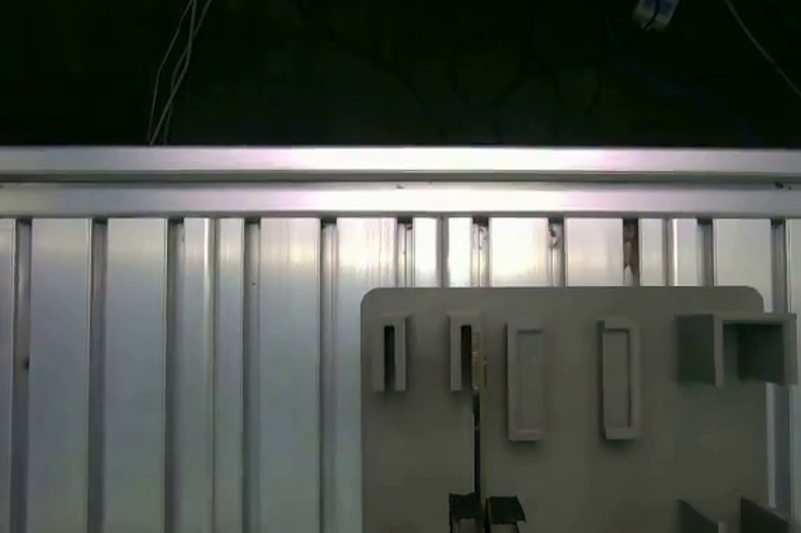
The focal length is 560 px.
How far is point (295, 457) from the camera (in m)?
0.29
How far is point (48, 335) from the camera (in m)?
0.29
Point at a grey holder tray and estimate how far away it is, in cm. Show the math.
Position in the image: (624, 396)
Edges: (362, 442), (765, 442)
Span in pixels = 765 - 362 = 403 px
Real span ~ 20.6 cm
Distance = focal length * real span / span in pixels = 560 * 20.6 / 403 = 28.6 cm
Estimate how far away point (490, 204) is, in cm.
29.3
